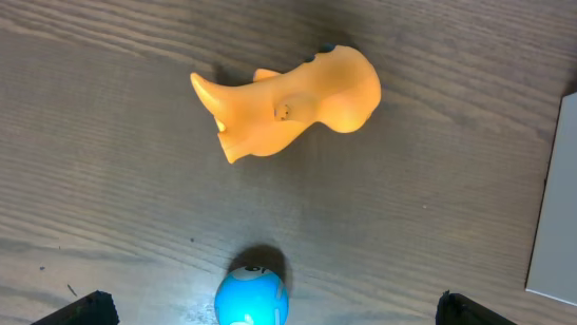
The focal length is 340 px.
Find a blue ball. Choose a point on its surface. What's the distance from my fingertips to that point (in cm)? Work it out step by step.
Where the fingertips would meet: pixel (269, 311), depth ≈ 9.5 cm
Blue ball: pixel (252, 295), depth ≈ 25.2 cm
Ahead = object depth - fingertip depth = 25.2 - 9.5 = 15.7 cm
Right of the fingertips ≈ -1.4 cm
Down from the fingertips ≈ 4.4 cm
Total distance = sqrt(ahead^2 + right^2 + down^2) = sqrt(15.7^2 + (-1.4)^2 + 4.4^2) = 16.4 cm
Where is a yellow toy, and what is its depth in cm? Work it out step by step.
Pixel: (264, 111)
Edge pixels: (214, 117), (379, 82)
Size in the image = sqrt((379 - 214)^2 + (117 - 82)^2) = 169 px
Physical size ≈ 13.1 cm
Depth = focal length * physical size / size in the image = 340 * 13.1 / 169 = 26.4 cm
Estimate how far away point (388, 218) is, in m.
0.313
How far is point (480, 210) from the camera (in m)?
0.315
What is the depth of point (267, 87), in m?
0.262
